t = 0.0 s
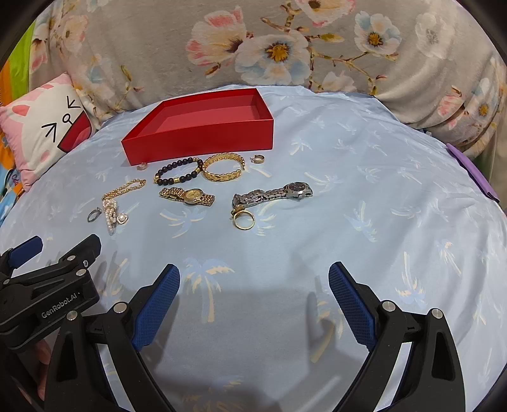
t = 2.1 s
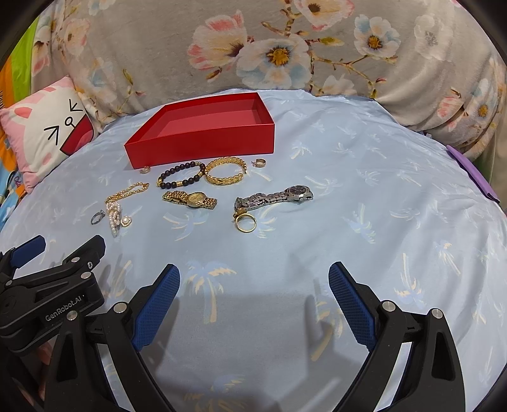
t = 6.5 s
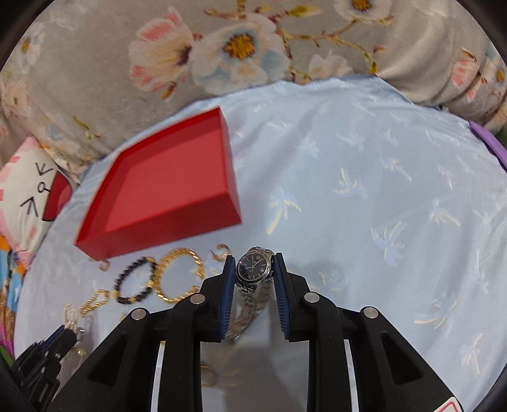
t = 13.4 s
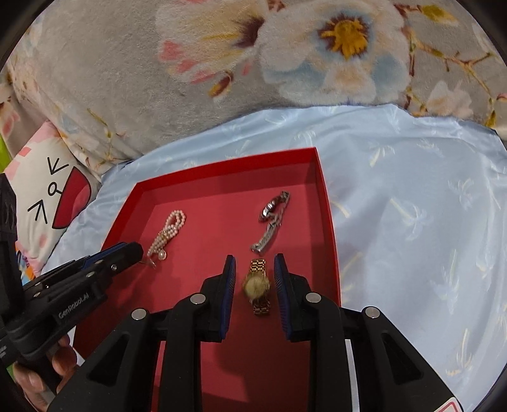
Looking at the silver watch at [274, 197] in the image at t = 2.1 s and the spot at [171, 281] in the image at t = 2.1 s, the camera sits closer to the spot at [171, 281] in the image at t = 2.1 s.
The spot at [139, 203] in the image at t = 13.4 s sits 24.4 centimeters from the camera.
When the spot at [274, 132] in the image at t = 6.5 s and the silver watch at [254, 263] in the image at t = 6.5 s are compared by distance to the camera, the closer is the silver watch at [254, 263] in the image at t = 6.5 s.
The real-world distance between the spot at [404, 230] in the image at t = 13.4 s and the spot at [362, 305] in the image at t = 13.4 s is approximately 7.9 centimeters.
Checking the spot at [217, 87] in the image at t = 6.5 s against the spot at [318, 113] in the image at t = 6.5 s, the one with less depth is the spot at [318, 113] in the image at t = 6.5 s.
